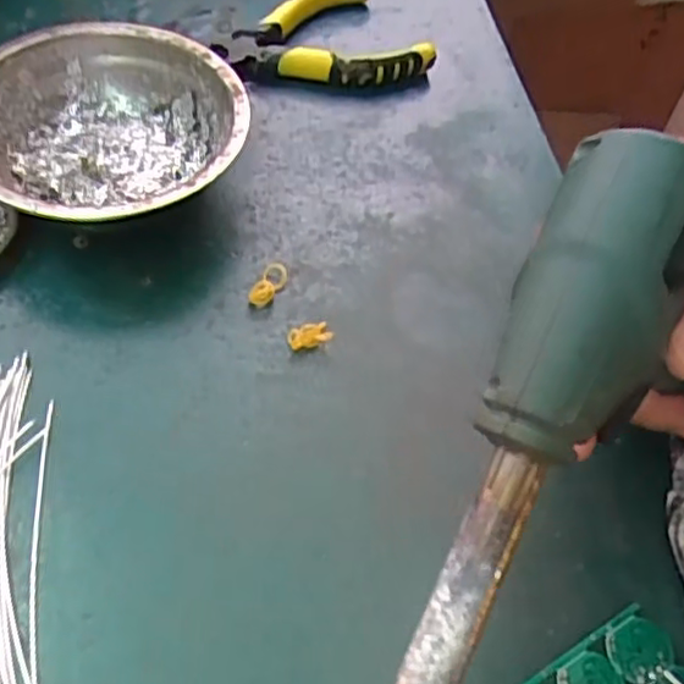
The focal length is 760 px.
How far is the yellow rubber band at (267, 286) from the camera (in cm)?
33.5
